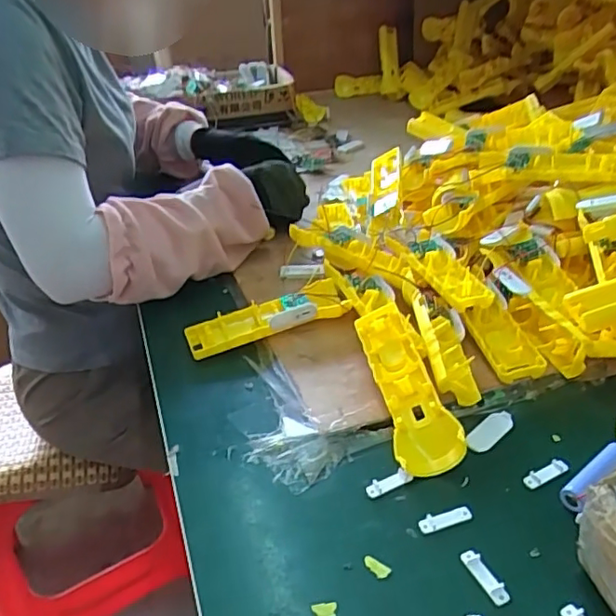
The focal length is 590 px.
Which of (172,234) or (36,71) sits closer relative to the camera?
(36,71)

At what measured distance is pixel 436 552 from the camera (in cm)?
39.0

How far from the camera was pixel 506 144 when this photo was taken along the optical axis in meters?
0.745

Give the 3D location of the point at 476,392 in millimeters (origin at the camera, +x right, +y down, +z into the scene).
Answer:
(142, 71, 494)

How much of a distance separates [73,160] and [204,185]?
0.522ft

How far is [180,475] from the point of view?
45.6 centimetres

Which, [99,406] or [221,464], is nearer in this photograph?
[221,464]

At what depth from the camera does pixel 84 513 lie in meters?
1.338

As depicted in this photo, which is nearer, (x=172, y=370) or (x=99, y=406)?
(x=172, y=370)

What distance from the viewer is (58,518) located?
1.336 m

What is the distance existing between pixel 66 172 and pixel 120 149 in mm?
171

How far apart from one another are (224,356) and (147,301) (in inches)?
5.20

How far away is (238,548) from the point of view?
1.307ft

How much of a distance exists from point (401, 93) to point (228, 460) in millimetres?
1047

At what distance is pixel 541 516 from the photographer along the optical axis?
1.339 feet

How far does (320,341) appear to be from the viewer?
0.577 m

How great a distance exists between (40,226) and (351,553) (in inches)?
17.39

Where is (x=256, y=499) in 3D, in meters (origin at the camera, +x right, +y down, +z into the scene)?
(-0.038, 0.141, 0.434)

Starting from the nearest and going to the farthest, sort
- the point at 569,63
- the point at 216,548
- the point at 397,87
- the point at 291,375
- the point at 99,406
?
1. the point at 216,548
2. the point at 291,375
3. the point at 99,406
4. the point at 569,63
5. the point at 397,87

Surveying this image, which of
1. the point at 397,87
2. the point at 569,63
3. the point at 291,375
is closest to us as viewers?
the point at 291,375

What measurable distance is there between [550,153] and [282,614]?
0.572m

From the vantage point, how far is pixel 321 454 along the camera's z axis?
459 mm

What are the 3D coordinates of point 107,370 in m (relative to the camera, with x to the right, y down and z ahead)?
(-0.266, 0.083, 0.781)
